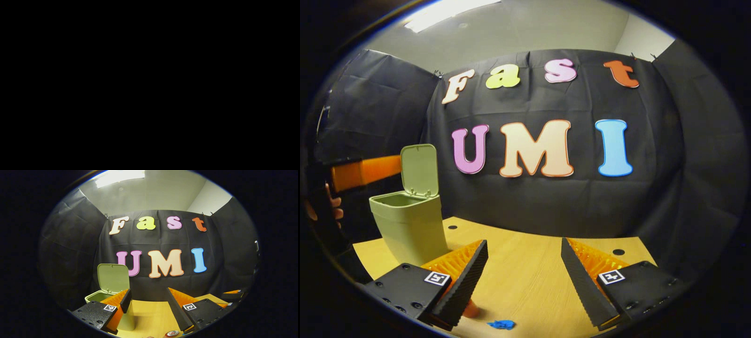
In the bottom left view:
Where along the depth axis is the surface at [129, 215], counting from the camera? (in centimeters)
roughly 88.0 centimeters
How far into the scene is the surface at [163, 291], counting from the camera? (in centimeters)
roughly 65.9 centimeters
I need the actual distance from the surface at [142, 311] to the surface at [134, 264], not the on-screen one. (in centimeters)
roughly 51.9 centimeters
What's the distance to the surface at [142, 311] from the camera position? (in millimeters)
roughly 442 millimeters
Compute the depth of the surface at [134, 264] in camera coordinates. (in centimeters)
roughly 72.8 centimeters
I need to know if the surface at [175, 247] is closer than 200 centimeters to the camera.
yes
